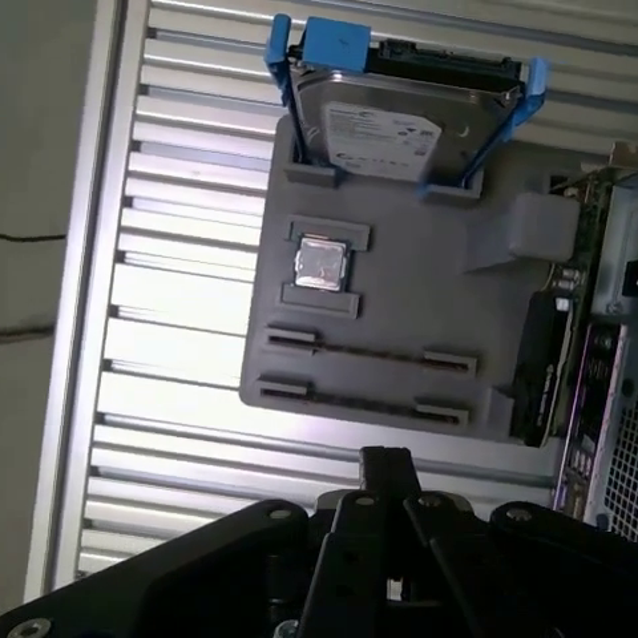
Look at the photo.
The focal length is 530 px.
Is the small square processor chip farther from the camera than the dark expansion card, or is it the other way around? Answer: the small square processor chip
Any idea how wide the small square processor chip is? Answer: 3.4 cm
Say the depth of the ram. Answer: 36.4 cm
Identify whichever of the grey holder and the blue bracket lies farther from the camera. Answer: the grey holder
